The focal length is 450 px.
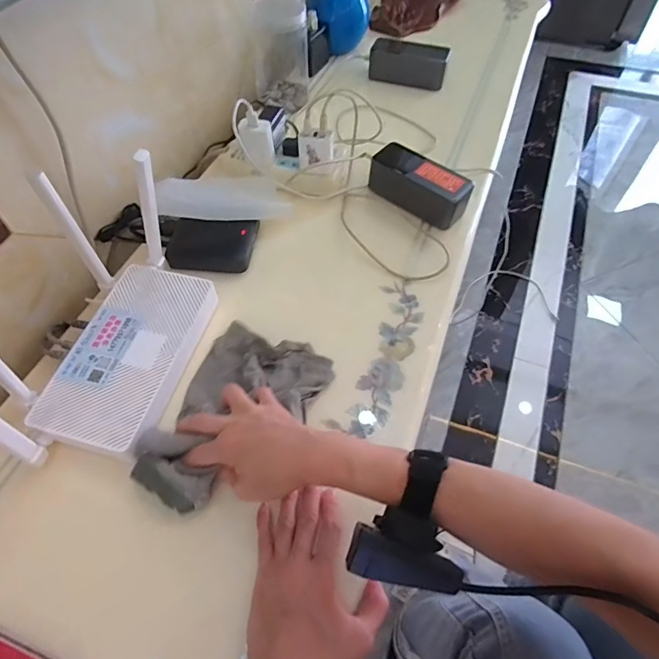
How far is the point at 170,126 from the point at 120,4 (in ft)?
0.509

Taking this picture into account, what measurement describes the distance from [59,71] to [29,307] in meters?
0.250

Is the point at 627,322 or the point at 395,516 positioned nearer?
the point at 395,516

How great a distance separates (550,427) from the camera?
3.208 ft

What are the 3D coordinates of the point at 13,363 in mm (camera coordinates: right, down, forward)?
(-358, 39, 503)

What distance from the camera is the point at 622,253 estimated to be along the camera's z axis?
1.243 metres

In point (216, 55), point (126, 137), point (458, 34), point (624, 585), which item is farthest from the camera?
point (458, 34)

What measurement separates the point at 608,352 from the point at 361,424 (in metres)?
0.896

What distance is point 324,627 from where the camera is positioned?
1.034 ft

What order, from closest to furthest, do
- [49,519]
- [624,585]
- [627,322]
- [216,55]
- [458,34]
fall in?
[624,585]
[49,519]
[216,55]
[458,34]
[627,322]

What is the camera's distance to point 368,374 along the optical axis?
47.3 centimetres

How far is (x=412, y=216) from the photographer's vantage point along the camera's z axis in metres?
0.609

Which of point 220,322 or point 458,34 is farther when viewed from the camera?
point 458,34

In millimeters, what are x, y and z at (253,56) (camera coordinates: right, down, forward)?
(-119, -429, 714)

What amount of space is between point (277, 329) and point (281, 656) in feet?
0.986

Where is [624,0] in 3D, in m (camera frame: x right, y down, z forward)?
(1.212, -1.354, 1.905)

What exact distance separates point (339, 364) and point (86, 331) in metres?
0.264

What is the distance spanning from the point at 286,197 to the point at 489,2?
79.0 cm

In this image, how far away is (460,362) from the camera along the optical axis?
3.503 feet

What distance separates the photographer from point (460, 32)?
0.972 metres

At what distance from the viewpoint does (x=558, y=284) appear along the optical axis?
3.952 ft

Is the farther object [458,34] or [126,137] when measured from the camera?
[458,34]

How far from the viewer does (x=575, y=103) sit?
1777mm
